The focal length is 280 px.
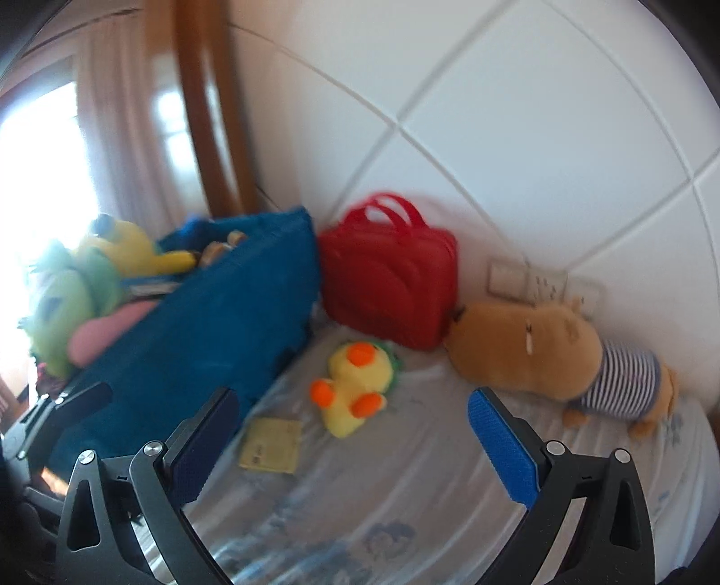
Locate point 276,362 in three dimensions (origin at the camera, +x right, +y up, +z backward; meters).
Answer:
(-0.135, -0.095, -0.466)

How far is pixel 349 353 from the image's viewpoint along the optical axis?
18.01 inches

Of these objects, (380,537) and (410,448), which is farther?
(410,448)

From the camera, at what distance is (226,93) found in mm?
508

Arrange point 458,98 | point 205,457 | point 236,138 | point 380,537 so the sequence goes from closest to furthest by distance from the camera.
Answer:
1. point 205,457
2. point 380,537
3. point 458,98
4. point 236,138

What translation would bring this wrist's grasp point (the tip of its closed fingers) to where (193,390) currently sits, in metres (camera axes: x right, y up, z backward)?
(-0.205, -0.069, -0.170)

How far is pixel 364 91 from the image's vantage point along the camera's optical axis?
0.431 metres

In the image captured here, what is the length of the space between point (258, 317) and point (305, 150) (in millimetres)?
437

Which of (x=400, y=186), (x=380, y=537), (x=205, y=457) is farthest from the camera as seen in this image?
(x=400, y=186)

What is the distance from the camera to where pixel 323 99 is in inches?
19.07

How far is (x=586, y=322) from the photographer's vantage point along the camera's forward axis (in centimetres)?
33.5

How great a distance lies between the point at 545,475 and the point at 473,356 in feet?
1.363

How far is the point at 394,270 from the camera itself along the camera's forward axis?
466 millimetres

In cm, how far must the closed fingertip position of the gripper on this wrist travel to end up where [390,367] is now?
34.5

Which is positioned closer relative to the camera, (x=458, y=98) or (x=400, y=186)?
(x=458, y=98)

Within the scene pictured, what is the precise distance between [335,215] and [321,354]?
33.8 centimetres

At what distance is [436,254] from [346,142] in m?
0.320

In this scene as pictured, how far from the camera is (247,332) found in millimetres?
383

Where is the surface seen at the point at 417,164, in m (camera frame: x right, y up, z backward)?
(0.121, 0.274, -0.475)

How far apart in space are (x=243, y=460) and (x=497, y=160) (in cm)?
66.6

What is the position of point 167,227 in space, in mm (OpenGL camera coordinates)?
(-1083, 461, -1297)

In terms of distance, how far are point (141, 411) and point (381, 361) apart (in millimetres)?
366

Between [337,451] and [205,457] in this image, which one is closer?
[205,457]

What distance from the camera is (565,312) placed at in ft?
1.157

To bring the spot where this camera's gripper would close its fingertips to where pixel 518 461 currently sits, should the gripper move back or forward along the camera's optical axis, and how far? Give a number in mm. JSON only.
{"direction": "back", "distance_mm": 64}

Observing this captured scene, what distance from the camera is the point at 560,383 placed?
324 millimetres

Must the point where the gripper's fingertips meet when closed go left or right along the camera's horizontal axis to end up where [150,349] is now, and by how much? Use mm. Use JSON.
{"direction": "left", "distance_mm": 223}
